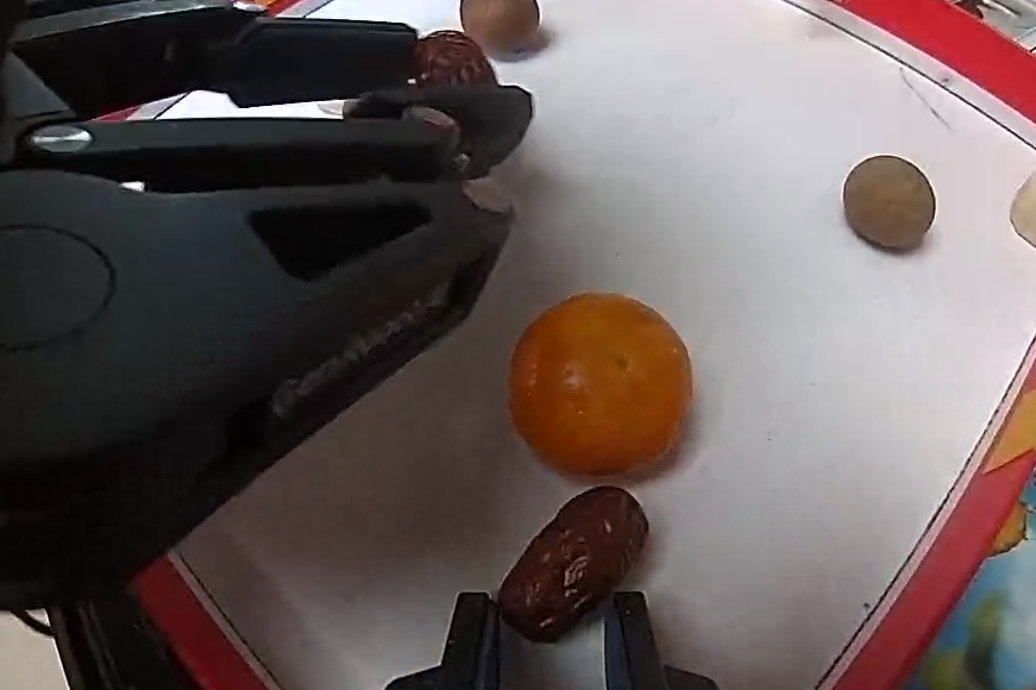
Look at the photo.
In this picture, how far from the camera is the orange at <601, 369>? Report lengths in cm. 12.3 centimetres
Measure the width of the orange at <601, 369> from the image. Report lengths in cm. 3.2 centimetres
